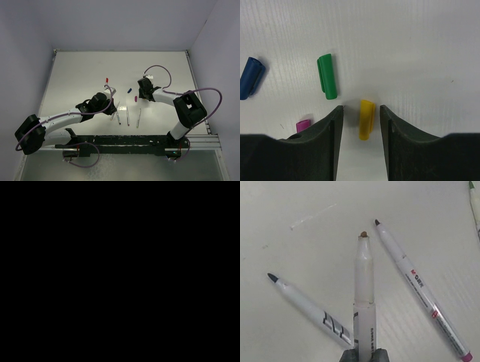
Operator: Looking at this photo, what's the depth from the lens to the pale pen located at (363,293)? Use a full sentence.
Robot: As far as I can tell, the pale pen located at (363,293) is 132 mm from the camera.
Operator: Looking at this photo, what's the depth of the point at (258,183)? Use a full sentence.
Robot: As far as I can tell, the point at (258,183) is 204 mm from the camera.
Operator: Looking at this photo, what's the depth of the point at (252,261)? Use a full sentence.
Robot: As far as I can tell, the point at (252,261) is 199 mm from the camera.
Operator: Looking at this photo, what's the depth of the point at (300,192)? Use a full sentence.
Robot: As far as I can tell, the point at (300,192) is 213 mm from the camera.
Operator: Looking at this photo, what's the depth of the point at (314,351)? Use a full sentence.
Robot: As far as I can tell, the point at (314,351) is 206 mm from the camera.
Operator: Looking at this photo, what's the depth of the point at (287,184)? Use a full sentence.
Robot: As far as I can tell, the point at (287,184) is 210 mm from the camera.
